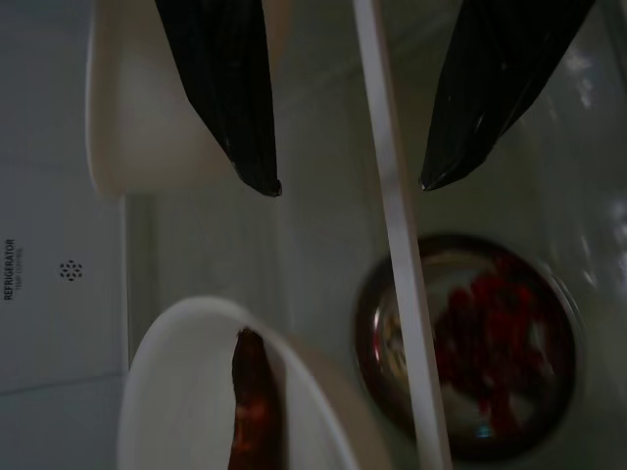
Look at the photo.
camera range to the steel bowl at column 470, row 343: 328 mm
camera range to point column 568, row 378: 261 mm
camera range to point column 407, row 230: 146 mm
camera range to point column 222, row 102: 73 mm
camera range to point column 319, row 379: 124 mm
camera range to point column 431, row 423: 136 mm
